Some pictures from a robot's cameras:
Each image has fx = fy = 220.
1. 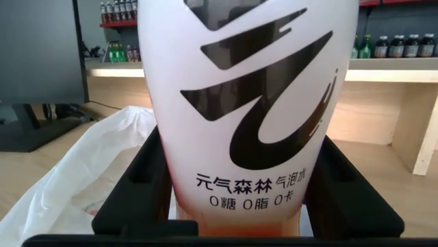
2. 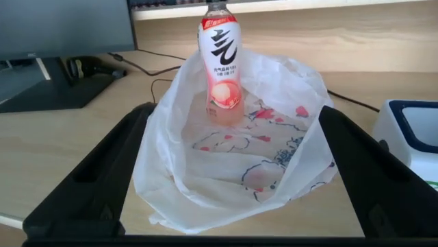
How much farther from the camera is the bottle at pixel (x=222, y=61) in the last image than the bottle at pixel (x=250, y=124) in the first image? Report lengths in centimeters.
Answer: 27.1
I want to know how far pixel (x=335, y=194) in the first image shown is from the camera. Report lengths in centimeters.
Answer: 7.4
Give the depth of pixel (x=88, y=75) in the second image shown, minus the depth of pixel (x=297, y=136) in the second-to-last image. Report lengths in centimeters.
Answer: 61.4
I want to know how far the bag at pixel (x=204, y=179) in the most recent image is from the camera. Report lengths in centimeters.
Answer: 27.7
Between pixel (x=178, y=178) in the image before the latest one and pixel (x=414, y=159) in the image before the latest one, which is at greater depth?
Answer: pixel (x=414, y=159) in the image before the latest one
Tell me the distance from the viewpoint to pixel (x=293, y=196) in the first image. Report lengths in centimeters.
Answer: 8.1
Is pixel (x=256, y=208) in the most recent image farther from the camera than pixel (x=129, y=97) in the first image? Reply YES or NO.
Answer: NO
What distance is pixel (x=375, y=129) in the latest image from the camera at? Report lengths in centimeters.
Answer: 30.9
